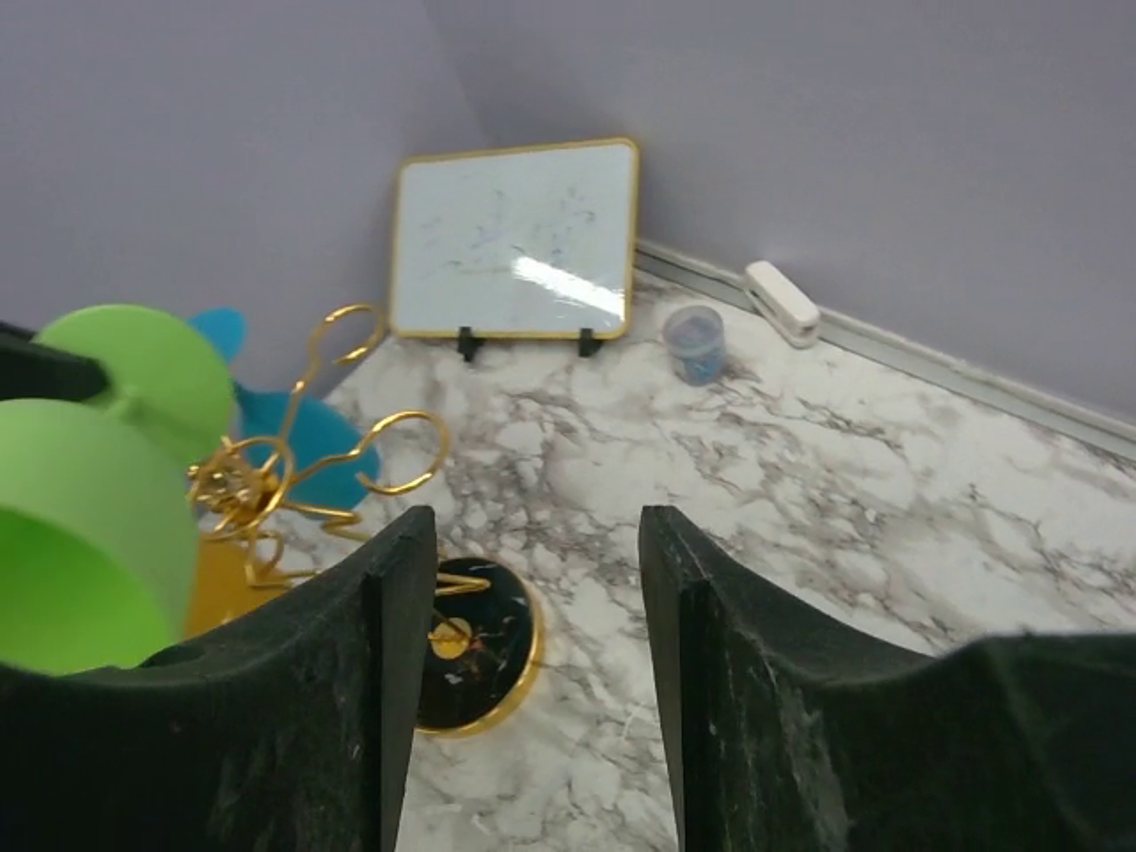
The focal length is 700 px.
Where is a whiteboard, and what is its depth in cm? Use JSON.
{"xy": [515, 238], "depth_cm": 77.2}
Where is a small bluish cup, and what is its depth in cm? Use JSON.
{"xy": [693, 329], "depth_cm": 68.1}
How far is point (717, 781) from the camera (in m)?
0.08
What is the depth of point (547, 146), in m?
0.76
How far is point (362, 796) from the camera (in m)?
0.09
